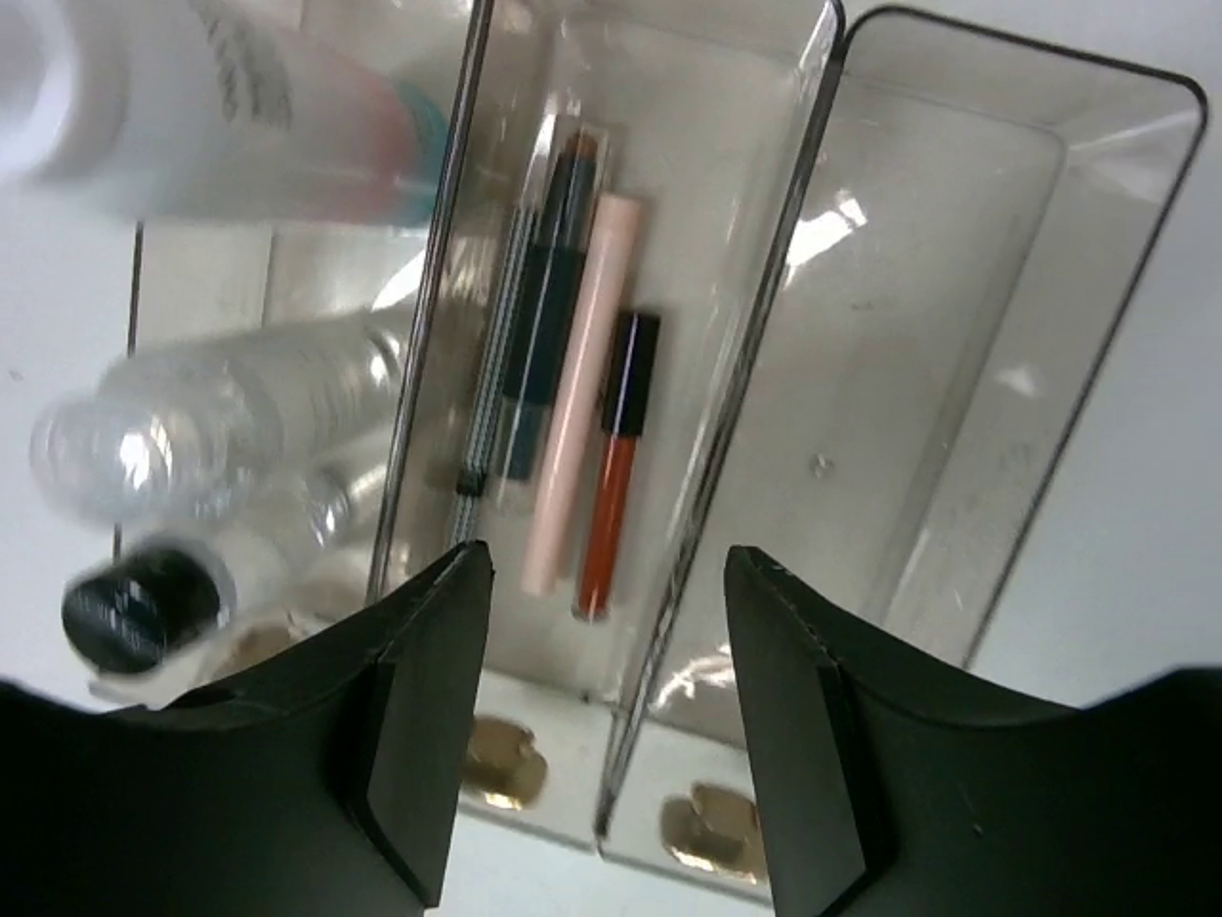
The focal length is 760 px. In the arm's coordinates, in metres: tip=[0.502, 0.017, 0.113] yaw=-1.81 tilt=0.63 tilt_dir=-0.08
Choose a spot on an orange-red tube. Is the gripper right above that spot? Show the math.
Orange-red tube: pixel (615, 469)
Spot straight below the gripper: (645, 445)
Error right in the picture ≈ -0.009 m
Error up in the picture ≈ -0.005 m
Picture right, in the arm's axes = (cos(yaw), sin(yaw)) = (cos(-1.81), sin(-1.81)) = (-0.237, -0.972)
Picture up, in the arm's axes = (-sin(yaw), cos(yaw)) = (0.972, -0.237)
Move = error right × picture right + error up × picture up = -0.009 × (-0.237, -0.972) + (-0.005) × (0.972, -0.237) = (-0.003, 0.010) m
Goal = tip + move = (0.502, 0.017) + (-0.003, 0.010) = (0.499, 0.027) m
Distance to move = √((-0.003)² + 0.010²) = 0.010 m
Lined up (within 0.02 m)? 0.010 < 0.02, so yes
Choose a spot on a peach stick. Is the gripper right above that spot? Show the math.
Peach stick: pixel (577, 383)
Spot straight below the gripper: (645, 445)
Error right in the picture ≈ -0.020 m
Error up in the picture ≈ 0.023 m
Picture right, in the arm's axes = (cos(yaw), sin(yaw)) = (cos(-1.81), sin(-1.81)) = (-0.237, -0.972)
Picture up, in the arm's axes = (-sin(yaw), cos(yaw)) = (0.972, -0.237)
Move = error right × picture right + error up × picture up = -0.020 × (-0.237, -0.972) + 0.023 × (0.972, -0.237) = (0.027, 0.014) m
Goal = tip + move = (0.502, 0.017) + (0.027, 0.014) = (0.529, 0.031) m
Distance to move = √(0.027² + 0.014²) = 0.030 m
Lined up (within 0.02 m)? 0.030 ≥ 0.02, so no
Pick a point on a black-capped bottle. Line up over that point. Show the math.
Black-capped bottle: pixel (140, 604)
Spot straight below the gripper: (645, 445)
Error right in the picture ≈ -0.117 m
Error up in the picture ≈ -0.020 m
Picture right, in the arm's axes = (cos(yaw), sin(yaw)) = (cos(-1.81), sin(-1.81)) = (-0.237, -0.972)
Picture up, in the arm's axes = (-sin(yaw), cos(yaw)) = (0.972, -0.237)
Move = error right × picture right + error up × picture up = -0.117 × (-0.237, -0.972) + (-0.020) × (0.972, -0.237) = (0.008, 0.118) m
Goal = tip + move = (0.502, 0.017) + (0.008, 0.118) = (0.510, 0.135) m
Distance to move = √(0.008² + 0.118²) = 0.118 m
Lined up already (within 0.02 m)? 0.118 ≥ 0.02, so no
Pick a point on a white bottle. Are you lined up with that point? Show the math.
White bottle: pixel (193, 98)
Spot straight below the gripper: (645, 445)
Error right in the picture ≈ -0.062 m
Error up in the picture ≈ 0.084 m
Picture right, in the arm's axes = (cos(yaw), sin(yaw)) = (cos(-1.81), sin(-1.81)) = (-0.237, -0.972)
Picture up, in the arm's axes = (-sin(yaw), cos(yaw)) = (0.972, -0.237)
Move = error right × picture right + error up × picture up = -0.062 × (-0.237, -0.972) + 0.084 × (0.972, -0.237) = (0.096, 0.040) m
Goal = tip + move = (0.502, 0.017) + (0.096, 0.040) = (0.598, 0.057) m
Distance to move = √(0.096² + 0.040²) = 0.104 m
Lined up (within 0.02 m)? 0.104 ≥ 0.02, so no
